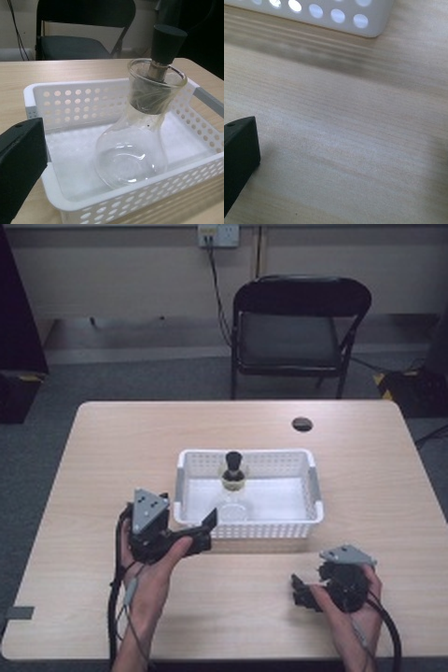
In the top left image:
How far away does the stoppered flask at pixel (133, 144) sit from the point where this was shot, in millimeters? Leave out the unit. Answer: 196
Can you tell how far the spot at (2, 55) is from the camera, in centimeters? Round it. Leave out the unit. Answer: 179
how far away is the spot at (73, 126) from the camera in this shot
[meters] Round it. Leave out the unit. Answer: 0.31
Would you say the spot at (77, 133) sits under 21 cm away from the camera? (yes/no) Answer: No.
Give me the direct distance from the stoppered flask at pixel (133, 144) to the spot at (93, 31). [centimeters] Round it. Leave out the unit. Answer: 154
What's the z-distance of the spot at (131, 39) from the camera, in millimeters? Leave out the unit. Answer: 1853
